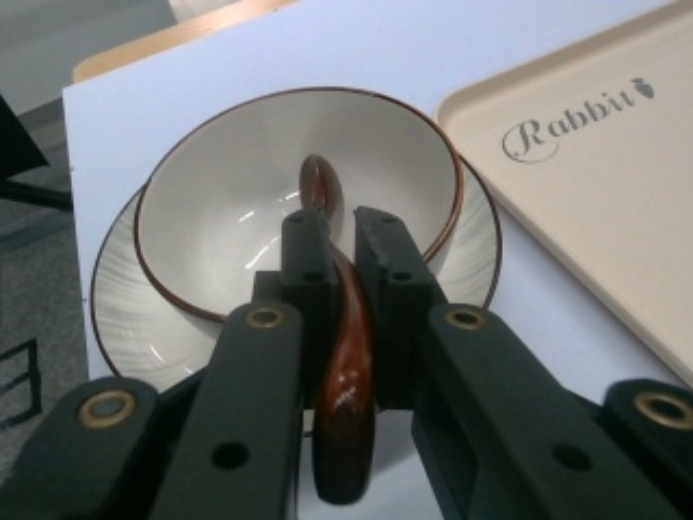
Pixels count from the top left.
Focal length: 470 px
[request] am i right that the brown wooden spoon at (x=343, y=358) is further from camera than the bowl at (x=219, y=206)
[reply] Nope.
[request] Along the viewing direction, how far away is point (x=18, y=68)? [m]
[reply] 1.469m.
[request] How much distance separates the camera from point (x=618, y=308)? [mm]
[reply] 200mm.
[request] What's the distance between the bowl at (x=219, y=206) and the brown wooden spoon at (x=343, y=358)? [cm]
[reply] 14.6cm.
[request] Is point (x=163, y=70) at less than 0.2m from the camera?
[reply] Nope.
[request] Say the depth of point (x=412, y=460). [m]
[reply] 0.175m.
